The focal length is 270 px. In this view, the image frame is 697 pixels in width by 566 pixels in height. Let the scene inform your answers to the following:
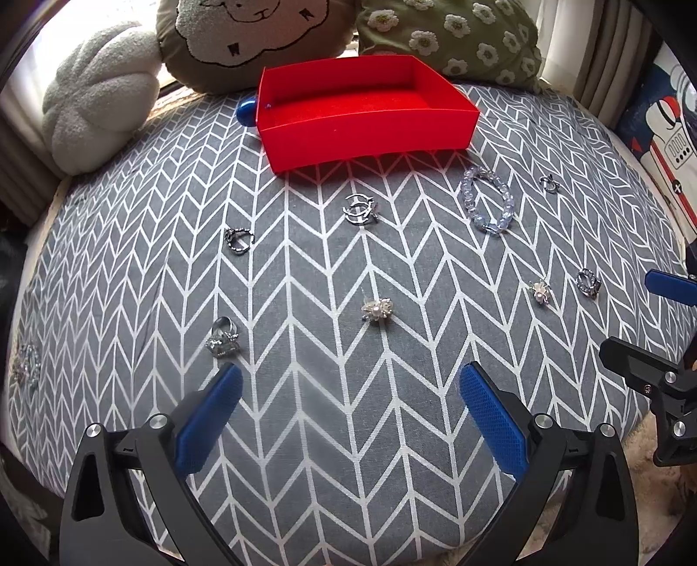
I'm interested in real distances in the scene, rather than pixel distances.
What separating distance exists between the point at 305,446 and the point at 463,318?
127mm

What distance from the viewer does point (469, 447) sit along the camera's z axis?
12.9 centimetres

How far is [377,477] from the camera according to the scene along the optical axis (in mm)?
126

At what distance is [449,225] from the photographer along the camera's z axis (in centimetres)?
19.5

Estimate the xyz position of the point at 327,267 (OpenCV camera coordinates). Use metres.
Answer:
(-0.014, -0.015, 0.184)

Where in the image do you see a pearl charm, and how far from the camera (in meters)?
(378, 308), 0.157 meters

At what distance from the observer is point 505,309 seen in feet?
0.540

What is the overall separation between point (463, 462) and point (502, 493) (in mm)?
42

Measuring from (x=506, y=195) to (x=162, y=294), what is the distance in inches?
12.29

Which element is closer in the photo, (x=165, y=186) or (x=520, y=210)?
(x=520, y=210)

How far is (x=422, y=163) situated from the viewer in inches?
8.92

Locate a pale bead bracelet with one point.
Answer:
(487,202)

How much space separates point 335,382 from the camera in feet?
0.499

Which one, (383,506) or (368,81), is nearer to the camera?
(383,506)

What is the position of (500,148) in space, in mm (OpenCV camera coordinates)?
(174, -160, 238)

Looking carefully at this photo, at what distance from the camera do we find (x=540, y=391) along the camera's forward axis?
138 millimetres

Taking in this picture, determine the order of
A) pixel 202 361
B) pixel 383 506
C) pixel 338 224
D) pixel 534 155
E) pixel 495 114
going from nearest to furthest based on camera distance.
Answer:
pixel 383 506 < pixel 202 361 < pixel 338 224 < pixel 534 155 < pixel 495 114

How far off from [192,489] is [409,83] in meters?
0.506

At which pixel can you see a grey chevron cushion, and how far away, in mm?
(330, 434), 139 mm

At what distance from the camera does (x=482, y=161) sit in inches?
9.08

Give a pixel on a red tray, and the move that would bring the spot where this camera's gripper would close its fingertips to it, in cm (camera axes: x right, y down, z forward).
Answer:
[370, 143], offset (2.1, -16.6, 8.4)
